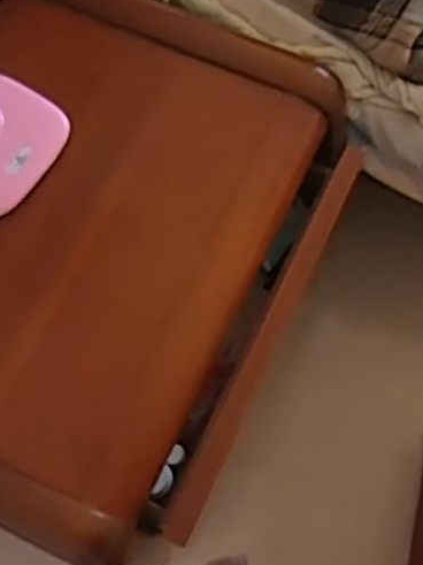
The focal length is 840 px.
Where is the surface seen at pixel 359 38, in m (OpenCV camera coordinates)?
(0.166, -0.274, 0.926)

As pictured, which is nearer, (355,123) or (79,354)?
(79,354)

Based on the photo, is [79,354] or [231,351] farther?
[231,351]

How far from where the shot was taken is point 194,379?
2.853 feet

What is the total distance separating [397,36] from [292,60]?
11.9cm

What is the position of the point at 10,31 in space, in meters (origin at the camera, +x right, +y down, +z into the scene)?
(-0.228, -0.286, 0.946)

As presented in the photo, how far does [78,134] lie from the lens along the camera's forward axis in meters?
0.905

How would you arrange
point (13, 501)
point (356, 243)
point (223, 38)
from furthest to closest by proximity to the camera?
point (356, 243), point (223, 38), point (13, 501)

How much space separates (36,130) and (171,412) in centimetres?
33.2

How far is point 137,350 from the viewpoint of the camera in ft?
2.791

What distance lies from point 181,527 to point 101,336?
0.208 meters

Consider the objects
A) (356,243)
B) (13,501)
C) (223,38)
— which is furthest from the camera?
(356,243)

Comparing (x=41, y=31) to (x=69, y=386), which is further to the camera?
(x=41, y=31)

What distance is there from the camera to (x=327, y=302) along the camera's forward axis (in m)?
1.539

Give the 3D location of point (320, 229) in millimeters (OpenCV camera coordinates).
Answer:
(126, -62, 971)

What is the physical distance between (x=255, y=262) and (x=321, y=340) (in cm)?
66.4

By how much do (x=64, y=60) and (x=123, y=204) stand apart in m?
0.184

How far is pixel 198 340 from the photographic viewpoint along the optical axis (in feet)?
2.842

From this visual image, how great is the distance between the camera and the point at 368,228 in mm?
1461

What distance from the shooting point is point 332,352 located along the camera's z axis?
1.548 meters

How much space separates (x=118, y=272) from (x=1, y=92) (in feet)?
0.768

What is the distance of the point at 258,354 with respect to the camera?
911 millimetres

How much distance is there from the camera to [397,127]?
0.989 m
